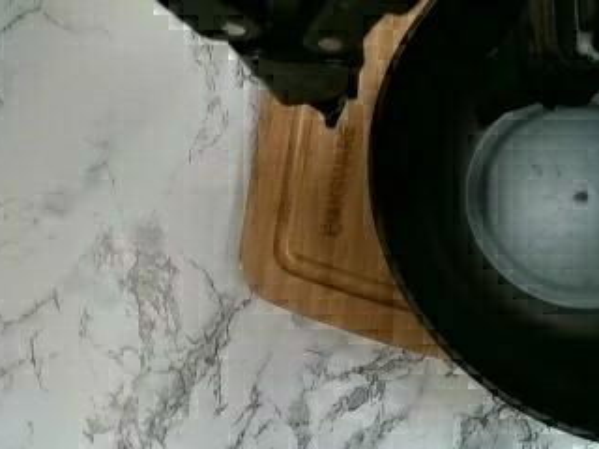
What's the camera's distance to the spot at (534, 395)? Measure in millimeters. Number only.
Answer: 186
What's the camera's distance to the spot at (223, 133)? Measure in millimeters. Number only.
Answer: 283
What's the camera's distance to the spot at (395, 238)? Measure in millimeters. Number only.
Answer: 194
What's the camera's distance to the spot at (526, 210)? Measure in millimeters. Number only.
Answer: 241
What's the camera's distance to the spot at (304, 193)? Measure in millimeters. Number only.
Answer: 253
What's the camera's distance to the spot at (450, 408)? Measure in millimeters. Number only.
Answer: 253
